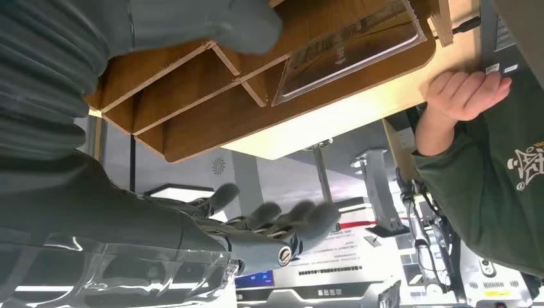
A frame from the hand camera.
Prompt: What's the depth of the point at column 504, row 276 in this frame? No need to be exact.
Response: 1.23 m.

Prompt: What's the depth of the point at column 448, row 83 in this frame? No need to be exact.
Response: 0.37 m.

Prompt: What's the depth of the point at column 542, row 122 in this frame? No need to be exact.
Response: 0.52 m.

